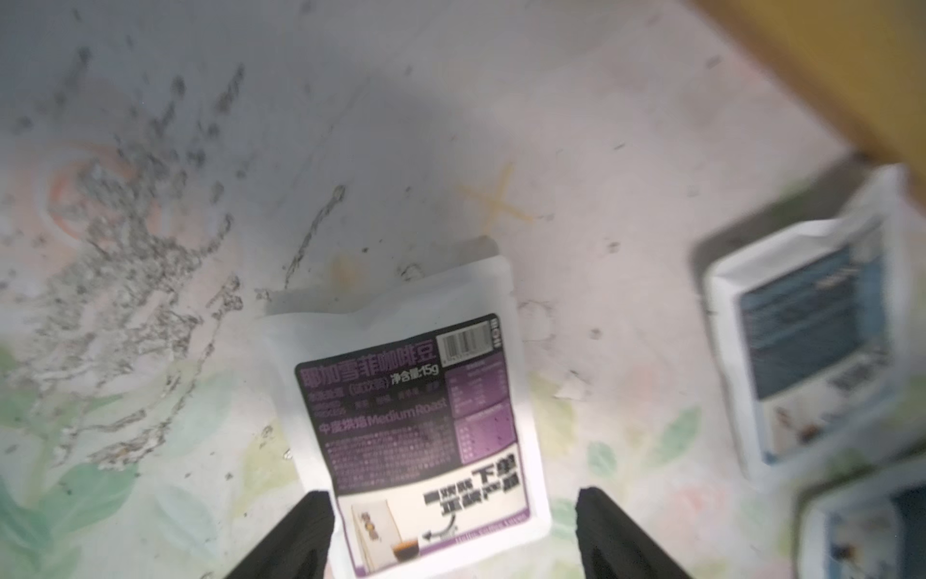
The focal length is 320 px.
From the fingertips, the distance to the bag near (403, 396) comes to 5.0 cm.
